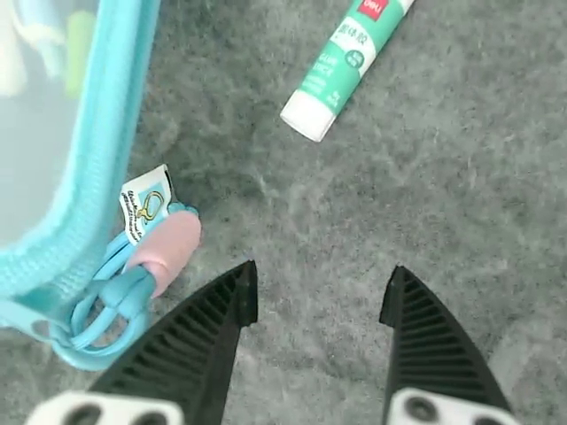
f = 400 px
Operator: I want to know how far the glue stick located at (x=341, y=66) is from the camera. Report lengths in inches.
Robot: 6.2 inches
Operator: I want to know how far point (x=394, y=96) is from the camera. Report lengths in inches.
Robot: 6.9 inches
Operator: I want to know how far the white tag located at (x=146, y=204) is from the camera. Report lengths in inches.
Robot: 7.0 inches
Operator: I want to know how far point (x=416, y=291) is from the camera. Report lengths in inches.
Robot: 4.6 inches
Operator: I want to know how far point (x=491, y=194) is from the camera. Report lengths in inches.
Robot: 7.0 inches
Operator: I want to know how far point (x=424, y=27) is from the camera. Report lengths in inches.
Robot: 6.9 inches
